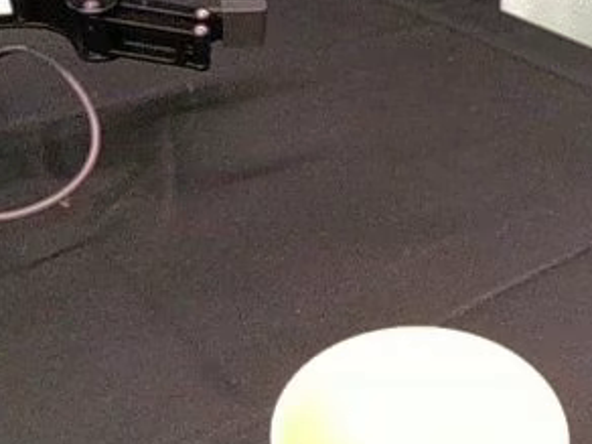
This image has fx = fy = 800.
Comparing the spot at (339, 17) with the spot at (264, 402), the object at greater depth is the spot at (339, 17).
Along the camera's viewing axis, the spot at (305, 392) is 18.0 centimeters out.
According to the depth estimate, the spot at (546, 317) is 31.5 centimeters from the camera.
